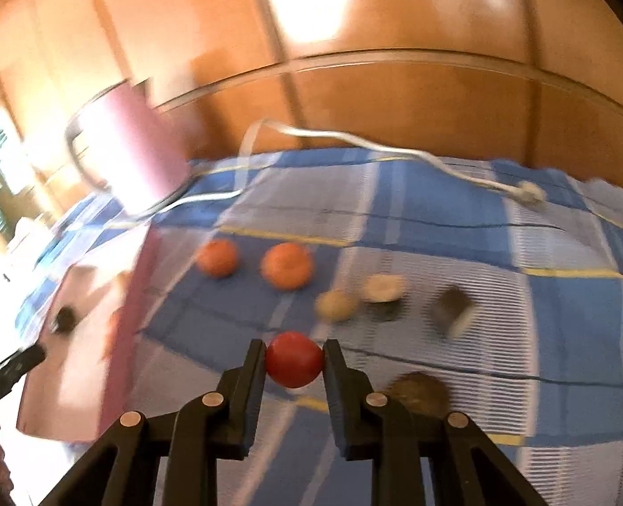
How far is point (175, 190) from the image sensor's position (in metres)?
0.42

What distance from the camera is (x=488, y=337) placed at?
0.559 ft

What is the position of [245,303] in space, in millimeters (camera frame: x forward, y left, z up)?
(239, 60, -45)

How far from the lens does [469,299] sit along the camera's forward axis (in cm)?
16.4

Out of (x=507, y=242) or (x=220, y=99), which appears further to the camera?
(x=220, y=99)

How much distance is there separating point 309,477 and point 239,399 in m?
0.10

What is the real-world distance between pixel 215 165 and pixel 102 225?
0.30m

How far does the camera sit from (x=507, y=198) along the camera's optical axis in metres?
0.24

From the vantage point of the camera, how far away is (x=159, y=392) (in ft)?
0.59

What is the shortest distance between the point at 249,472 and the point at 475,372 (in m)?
0.17

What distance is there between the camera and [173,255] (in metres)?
0.31

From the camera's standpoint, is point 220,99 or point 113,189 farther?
point 220,99

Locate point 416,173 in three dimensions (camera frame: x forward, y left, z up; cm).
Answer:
(31.1, -12.9, 9.9)

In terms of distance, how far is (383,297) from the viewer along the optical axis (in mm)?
193

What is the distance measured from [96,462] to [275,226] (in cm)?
28.7

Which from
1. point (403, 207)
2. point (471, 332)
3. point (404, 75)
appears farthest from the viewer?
point (404, 75)

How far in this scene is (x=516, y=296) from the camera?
186mm

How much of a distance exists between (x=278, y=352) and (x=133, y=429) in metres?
0.07

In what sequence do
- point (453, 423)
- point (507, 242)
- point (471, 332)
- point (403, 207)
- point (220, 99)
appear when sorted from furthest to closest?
point (220, 99) > point (403, 207) > point (507, 242) > point (471, 332) > point (453, 423)

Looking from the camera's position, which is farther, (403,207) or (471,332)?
(403,207)

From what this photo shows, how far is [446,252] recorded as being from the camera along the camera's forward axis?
23.8cm

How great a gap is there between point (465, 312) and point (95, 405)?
0.32 meters

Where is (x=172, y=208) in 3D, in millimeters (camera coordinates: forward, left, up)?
(404, 226, 76)
